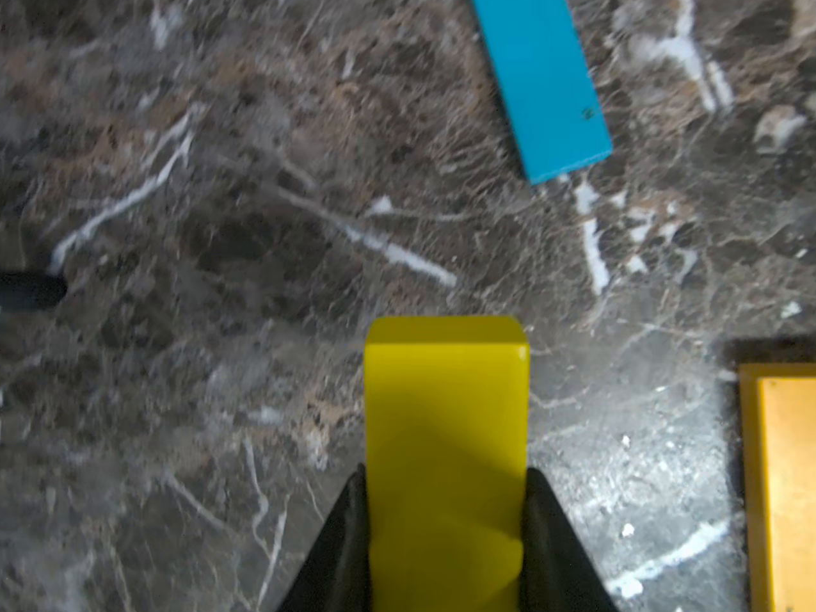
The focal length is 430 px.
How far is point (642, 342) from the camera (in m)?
0.158
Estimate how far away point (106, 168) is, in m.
0.200
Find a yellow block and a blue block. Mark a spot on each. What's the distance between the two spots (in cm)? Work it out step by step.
Yellow block: pixel (444, 367), depth ≈ 7.6 cm
Blue block: pixel (534, 47), depth ≈ 14.8 cm
Difference in the image plane ≈ 9.0 cm
Depth difference = 14.8 − 7.6 = 7.2 cm
Distance = √(difference in the image plane² + depth difference²) = √(9.0² + 7.2²) = 11.5 cm
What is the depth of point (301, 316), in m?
0.183
